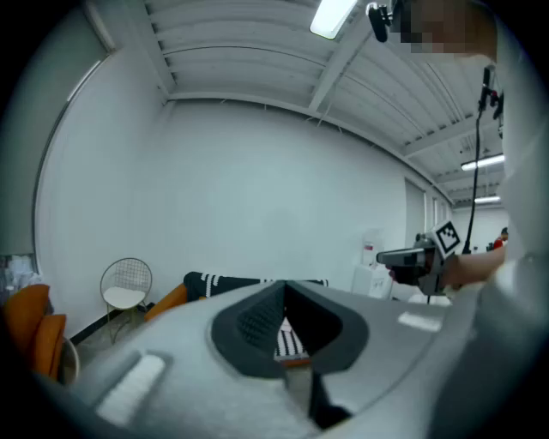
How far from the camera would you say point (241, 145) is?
The depth is 4.3 feet.
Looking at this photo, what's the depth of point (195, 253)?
Close to 3.8 feet.
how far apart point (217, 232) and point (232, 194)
It's about 1.4 feet.
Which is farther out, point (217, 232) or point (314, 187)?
Point (314, 187), it's more distant.
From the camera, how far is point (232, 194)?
Close to 4.2 feet.
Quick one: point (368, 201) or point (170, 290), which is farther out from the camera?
The farther one is point (368, 201).
